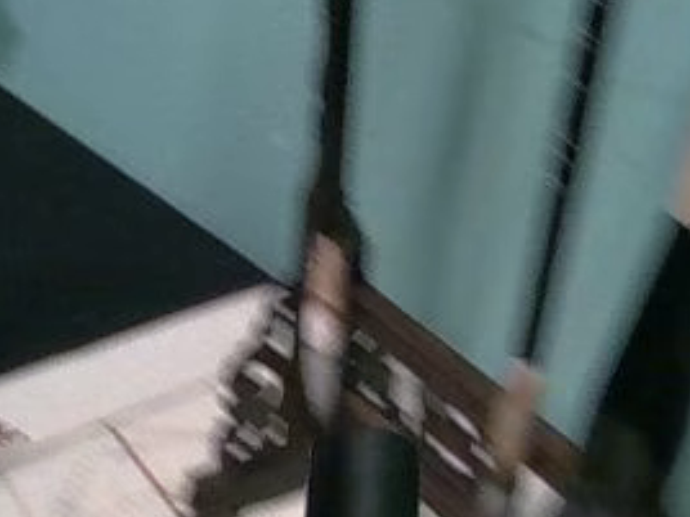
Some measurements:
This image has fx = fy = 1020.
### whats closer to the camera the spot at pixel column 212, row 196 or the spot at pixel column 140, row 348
It's the spot at pixel column 140, row 348.

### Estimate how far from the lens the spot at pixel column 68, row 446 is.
That's 43.4 centimetres.

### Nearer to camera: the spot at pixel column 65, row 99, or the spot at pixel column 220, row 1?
It looks like the spot at pixel column 220, row 1 is nearer.

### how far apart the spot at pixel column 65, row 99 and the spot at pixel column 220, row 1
approx 20.5 centimetres

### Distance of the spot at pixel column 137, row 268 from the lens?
Close to 53.5 centimetres.

